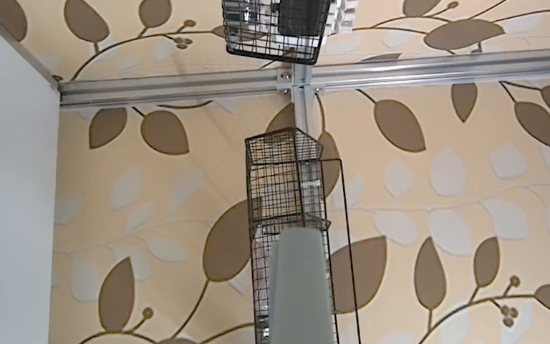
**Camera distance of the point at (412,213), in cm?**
It's about 81.0 cm away.

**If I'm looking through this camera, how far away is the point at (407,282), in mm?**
Around 778 mm.

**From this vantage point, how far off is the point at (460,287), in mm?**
775 mm from the camera.

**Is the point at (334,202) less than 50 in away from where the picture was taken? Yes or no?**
yes

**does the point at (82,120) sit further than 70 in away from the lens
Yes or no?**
no

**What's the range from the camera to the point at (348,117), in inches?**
33.8 in from the camera.

